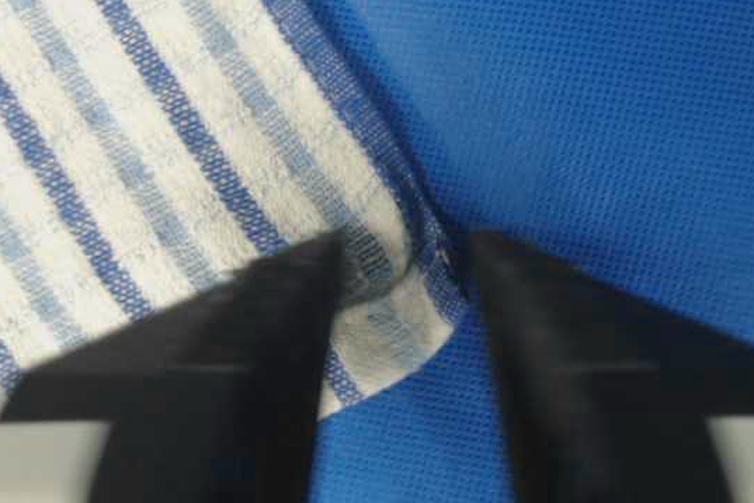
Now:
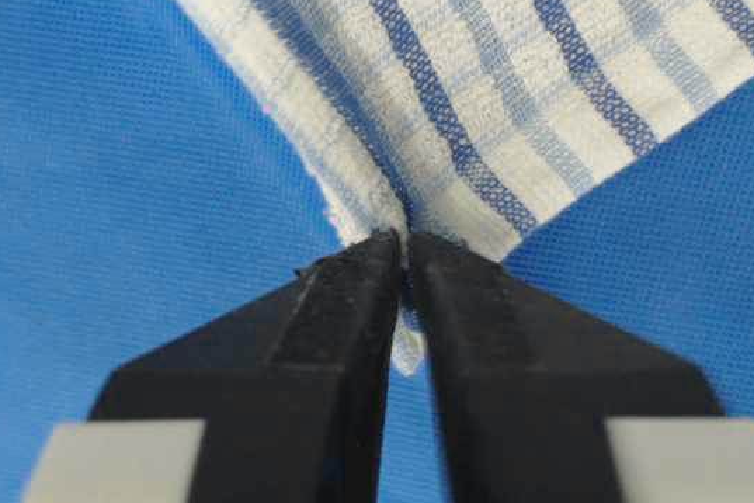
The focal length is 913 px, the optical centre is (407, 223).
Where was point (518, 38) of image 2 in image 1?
out of view
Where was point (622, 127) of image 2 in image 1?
out of view
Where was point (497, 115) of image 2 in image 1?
out of view
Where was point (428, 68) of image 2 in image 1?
out of view
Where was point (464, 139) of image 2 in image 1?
out of view
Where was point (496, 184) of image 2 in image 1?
out of view
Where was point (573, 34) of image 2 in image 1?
out of view
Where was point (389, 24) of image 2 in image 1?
out of view
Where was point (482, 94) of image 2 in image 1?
out of view
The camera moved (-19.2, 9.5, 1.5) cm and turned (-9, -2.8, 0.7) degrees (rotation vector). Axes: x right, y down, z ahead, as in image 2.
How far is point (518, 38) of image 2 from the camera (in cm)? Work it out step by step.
In image 1: out of view, so can't triangulate
Depth by eye ≈ 17.8 cm
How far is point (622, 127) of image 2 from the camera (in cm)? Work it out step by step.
In image 1: out of view, so can't triangulate
Depth by eye ≈ 18.0 cm
